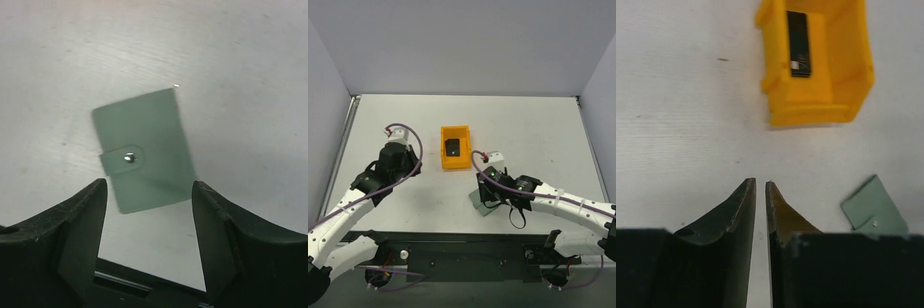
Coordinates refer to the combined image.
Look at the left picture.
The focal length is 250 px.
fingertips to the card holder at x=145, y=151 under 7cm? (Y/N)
N

